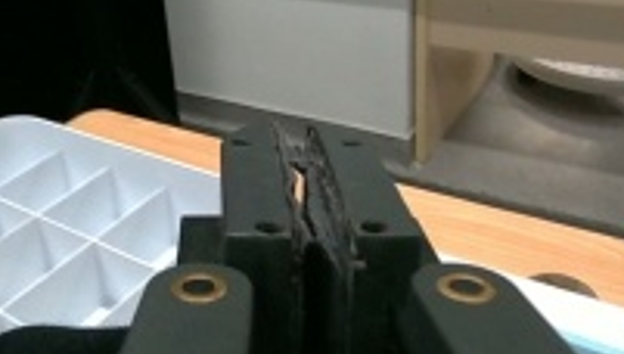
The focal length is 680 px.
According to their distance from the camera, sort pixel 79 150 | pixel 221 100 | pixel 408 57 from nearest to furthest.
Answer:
pixel 79 150, pixel 408 57, pixel 221 100

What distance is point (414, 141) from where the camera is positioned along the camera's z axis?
1.701 metres

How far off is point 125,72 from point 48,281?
1.325 metres

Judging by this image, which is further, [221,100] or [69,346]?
[221,100]

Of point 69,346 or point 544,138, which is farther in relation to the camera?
point 544,138

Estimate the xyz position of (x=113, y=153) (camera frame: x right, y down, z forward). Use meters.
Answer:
(-0.158, -0.018, 0.520)

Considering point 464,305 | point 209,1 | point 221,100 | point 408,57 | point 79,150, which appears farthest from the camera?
point 221,100

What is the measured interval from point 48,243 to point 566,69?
1669 millimetres

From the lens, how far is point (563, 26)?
1.440 m

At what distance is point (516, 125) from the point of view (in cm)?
185.4

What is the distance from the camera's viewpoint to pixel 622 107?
6.246ft

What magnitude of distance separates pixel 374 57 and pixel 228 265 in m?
1.586

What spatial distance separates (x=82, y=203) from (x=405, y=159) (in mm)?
1286

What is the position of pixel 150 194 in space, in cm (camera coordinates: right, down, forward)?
(-12.5, 1.3, 51.2)

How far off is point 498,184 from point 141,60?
0.913 meters

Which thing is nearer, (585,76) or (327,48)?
(327,48)

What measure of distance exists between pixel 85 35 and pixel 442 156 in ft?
3.095

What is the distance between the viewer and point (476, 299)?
72mm

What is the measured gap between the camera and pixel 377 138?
1736 millimetres

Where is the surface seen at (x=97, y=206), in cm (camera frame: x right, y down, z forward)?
(-17.1, 2.4, 52.4)

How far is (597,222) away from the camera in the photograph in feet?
4.920

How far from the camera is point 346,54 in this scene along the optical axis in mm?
1662

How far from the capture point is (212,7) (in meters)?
1.771
